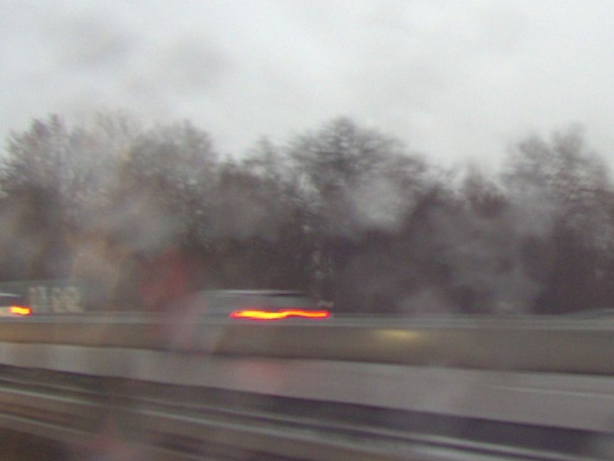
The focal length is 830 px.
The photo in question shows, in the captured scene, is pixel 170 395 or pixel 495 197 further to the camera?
pixel 495 197

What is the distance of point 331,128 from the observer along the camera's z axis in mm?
60612

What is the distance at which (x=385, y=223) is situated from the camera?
184 feet

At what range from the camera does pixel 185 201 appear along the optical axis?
55.3 meters

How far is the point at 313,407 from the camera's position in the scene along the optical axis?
10188mm

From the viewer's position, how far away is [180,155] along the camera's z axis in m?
57.5

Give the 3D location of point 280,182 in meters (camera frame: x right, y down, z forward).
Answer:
(-1.41, -2.75, 51.97)

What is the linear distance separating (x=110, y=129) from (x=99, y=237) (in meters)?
22.3

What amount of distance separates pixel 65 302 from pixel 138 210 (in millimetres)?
6489

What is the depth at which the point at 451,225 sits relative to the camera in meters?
48.4

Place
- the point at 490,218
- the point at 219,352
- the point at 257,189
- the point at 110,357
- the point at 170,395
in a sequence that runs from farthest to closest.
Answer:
the point at 257,189, the point at 490,218, the point at 170,395, the point at 110,357, the point at 219,352

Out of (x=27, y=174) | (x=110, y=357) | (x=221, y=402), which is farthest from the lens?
(x=27, y=174)

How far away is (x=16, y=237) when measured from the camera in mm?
63258

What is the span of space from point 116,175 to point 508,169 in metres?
26.2

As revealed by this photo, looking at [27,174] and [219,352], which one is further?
[27,174]

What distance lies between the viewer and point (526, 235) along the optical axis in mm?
47589

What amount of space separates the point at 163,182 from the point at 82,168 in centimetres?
1641

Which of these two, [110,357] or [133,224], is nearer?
[110,357]

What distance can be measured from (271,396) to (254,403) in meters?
0.92

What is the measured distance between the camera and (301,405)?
10.4m

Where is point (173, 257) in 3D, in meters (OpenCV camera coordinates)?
(-7.69, 1.65, 52.72)

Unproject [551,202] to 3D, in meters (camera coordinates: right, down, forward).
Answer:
(14.44, -1.72, 47.91)

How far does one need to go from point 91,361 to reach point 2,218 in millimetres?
59768
